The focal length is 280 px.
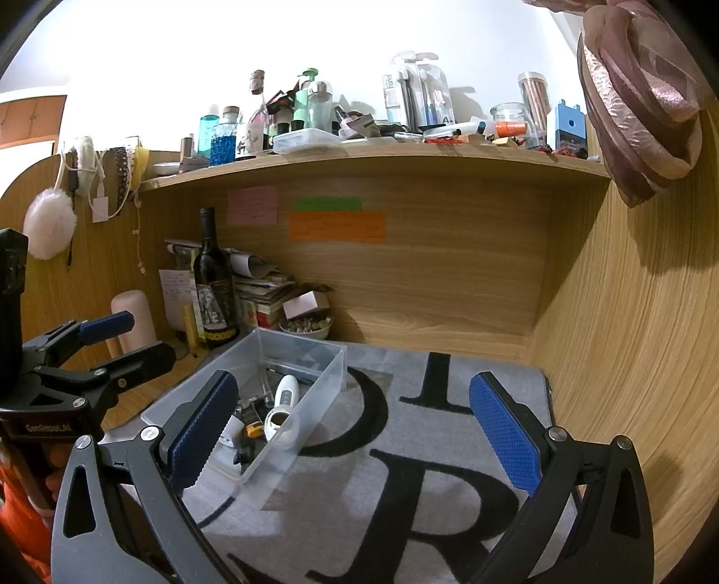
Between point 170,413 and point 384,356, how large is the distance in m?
0.37

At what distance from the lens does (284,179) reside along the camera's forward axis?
51.5cm

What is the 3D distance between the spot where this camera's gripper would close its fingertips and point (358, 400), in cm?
29.4

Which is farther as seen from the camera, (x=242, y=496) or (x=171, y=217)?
(x=171, y=217)

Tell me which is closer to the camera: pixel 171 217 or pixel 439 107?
pixel 439 107

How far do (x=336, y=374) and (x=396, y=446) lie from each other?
0.14m

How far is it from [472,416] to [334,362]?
218 mm

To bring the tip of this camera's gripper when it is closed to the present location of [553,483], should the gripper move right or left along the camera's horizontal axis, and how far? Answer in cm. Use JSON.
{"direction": "right", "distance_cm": 5.0}

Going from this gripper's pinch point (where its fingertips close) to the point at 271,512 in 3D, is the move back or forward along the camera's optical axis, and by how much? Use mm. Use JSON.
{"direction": "forward", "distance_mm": 84}

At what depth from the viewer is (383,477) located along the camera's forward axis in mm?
266

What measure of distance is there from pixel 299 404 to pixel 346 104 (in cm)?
54.4

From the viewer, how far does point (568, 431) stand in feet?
0.82

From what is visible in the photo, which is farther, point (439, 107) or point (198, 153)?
point (198, 153)

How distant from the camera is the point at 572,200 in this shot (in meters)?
0.30

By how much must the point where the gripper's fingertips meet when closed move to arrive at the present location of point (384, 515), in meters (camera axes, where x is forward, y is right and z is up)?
(0.086, 0.032, -0.183)

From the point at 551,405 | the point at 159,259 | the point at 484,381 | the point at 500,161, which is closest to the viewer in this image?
the point at 484,381

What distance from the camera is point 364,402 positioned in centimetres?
39.5

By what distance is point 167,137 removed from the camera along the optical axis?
626 mm

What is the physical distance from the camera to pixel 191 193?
574 millimetres

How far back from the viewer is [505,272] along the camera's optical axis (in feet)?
1.53

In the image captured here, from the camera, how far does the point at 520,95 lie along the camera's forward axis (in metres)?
0.35

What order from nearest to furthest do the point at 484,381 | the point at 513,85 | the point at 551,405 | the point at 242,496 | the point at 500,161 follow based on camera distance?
the point at 484,381
the point at 242,496
the point at 500,161
the point at 551,405
the point at 513,85

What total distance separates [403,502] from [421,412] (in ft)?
0.51

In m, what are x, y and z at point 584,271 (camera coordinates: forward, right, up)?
(0.278, 0.316, 0.036)

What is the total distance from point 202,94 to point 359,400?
87.7 centimetres

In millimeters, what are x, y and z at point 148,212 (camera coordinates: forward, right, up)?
(461, -439, 186)

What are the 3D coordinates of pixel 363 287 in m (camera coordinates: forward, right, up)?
(0.570, 0.023, 0.022)
